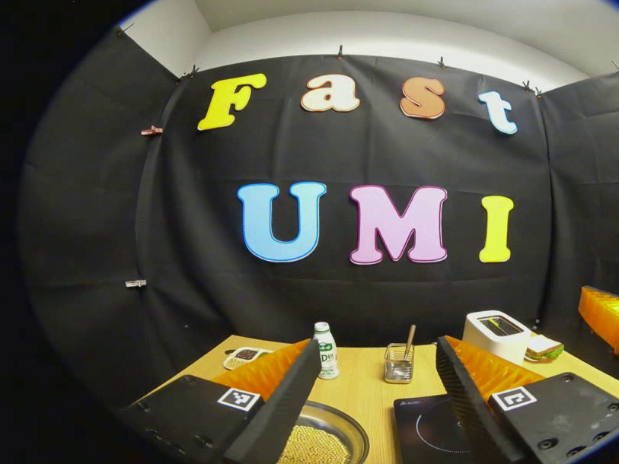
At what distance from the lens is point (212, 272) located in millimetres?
890

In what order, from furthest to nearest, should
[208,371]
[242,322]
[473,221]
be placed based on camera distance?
[242,322] → [473,221] → [208,371]

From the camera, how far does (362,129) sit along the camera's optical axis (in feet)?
2.753

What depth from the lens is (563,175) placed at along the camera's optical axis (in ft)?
1.893

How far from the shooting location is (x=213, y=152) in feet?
3.095

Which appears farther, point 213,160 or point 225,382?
point 213,160

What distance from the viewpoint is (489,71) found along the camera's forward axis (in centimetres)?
72.3

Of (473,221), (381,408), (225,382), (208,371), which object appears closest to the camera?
(225,382)

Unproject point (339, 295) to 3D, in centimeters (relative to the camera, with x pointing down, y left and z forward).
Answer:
(25.9, -10.1, 84.3)

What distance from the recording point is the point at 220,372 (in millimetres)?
582

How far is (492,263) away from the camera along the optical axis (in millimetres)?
713

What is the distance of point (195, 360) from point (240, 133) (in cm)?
109.8

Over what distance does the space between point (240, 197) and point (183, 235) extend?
30.5cm

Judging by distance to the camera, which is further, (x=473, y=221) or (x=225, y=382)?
(x=473, y=221)

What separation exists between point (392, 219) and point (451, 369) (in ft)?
2.501

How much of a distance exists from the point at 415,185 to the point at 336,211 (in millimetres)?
303

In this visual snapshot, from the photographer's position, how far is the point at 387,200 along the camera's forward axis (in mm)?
812

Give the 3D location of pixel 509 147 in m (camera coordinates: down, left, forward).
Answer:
(-0.417, -0.798, 0.697)

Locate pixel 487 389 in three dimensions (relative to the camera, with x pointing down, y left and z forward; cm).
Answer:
(7.5, -6.5, 5.9)

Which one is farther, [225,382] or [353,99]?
[353,99]

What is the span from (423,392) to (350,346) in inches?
16.87

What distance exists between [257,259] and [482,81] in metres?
1.354

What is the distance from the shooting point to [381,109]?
0.832 meters
